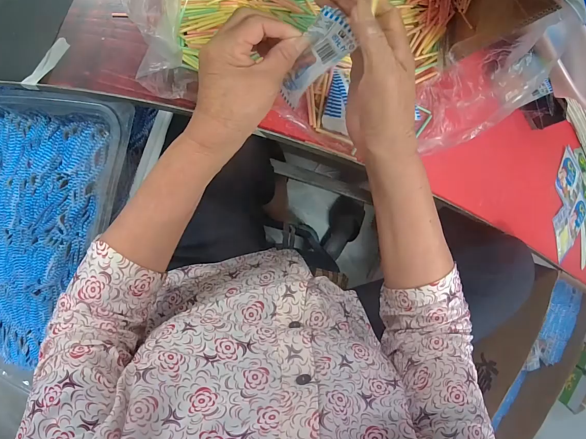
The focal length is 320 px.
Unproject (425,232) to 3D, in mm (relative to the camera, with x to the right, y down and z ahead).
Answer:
(117, 10, 261)

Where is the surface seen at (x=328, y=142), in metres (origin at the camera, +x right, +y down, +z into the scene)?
(0.041, -0.085, 0.346)

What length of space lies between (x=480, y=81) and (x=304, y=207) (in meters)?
0.733

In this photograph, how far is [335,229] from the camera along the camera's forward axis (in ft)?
3.281

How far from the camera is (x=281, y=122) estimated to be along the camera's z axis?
333mm

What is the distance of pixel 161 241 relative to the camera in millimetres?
255

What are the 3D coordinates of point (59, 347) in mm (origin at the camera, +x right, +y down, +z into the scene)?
(-187, 107, 193)

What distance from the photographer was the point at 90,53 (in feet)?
0.922

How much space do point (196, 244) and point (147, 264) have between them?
0.558 feet

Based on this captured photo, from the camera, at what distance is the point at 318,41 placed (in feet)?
0.756

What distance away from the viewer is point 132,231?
0.235 meters

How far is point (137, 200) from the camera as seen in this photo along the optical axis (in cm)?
24.2

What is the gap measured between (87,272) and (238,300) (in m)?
0.155

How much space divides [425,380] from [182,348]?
0.728 feet

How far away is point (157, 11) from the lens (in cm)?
24.1

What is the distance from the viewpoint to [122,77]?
0.965 feet

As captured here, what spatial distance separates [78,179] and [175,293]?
19.4 cm
